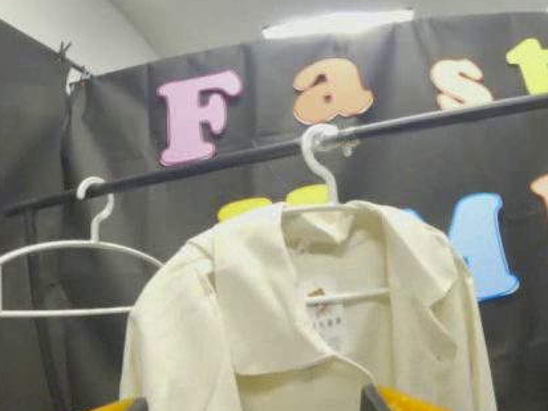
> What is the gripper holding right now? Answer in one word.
Nothing
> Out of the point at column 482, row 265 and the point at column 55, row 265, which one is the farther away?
the point at column 55, row 265
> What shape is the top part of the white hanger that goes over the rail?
A curved hook
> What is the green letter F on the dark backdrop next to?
The letter F is pink, not green; it's next to an orange "a".
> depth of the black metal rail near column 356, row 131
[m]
0.461 m
